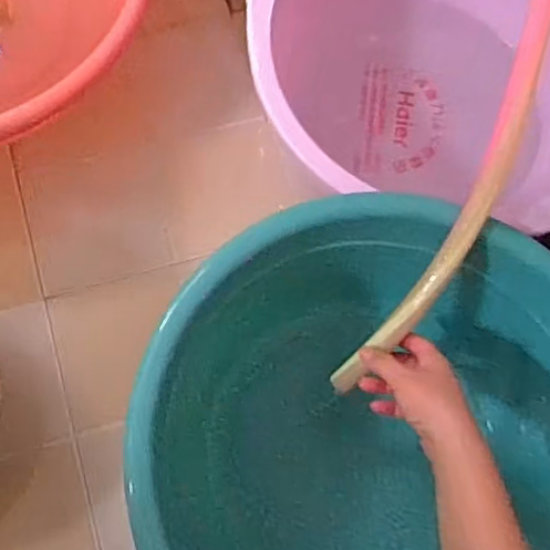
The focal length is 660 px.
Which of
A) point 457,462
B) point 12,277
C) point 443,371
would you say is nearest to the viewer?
point 457,462

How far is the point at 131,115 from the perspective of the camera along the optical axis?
83.6 centimetres

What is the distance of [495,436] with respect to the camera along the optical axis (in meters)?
0.731

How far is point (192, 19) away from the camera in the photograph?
0.846m

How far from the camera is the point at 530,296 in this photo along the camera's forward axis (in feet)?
2.102

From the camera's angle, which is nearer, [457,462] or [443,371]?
[457,462]

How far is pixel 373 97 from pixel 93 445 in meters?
0.514

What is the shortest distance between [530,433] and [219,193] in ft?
1.398

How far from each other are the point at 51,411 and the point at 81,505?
0.100 meters

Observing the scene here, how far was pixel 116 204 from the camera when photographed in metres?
0.827

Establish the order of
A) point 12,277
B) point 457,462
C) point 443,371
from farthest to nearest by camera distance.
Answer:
1. point 12,277
2. point 443,371
3. point 457,462

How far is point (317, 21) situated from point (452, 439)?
20.51 inches

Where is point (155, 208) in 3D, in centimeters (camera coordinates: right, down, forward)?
(-15.3, -8.4, 82.1)

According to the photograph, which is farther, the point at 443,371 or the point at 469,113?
the point at 469,113

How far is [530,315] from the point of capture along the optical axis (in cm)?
64.7

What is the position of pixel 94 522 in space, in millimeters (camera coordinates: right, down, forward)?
(-185, 251, 664)

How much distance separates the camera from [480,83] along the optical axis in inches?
31.50

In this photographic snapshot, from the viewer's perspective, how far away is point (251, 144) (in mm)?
807

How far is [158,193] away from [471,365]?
41.8 cm

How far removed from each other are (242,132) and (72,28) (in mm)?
242

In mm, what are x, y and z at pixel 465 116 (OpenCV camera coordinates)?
(223, -190, 813)

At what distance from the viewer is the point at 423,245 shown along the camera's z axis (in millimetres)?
597

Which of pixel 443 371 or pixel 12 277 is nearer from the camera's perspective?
pixel 443 371
